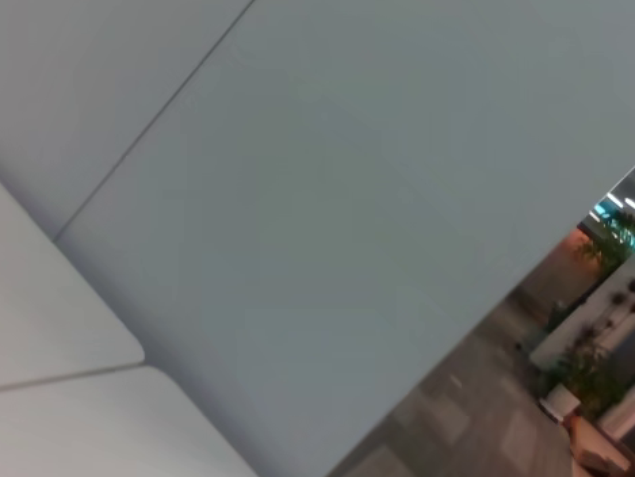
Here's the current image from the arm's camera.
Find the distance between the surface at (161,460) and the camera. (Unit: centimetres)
The surface at (161,460) sits about 68.7 cm away.

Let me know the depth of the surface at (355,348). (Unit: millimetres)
791 mm from the camera.

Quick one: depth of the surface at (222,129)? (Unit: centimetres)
The camera is 83.1 cm from the surface at (222,129).

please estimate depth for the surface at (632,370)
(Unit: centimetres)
Estimated at 659.1 cm.

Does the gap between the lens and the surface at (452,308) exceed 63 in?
Nope

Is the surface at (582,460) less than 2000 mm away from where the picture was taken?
Nope

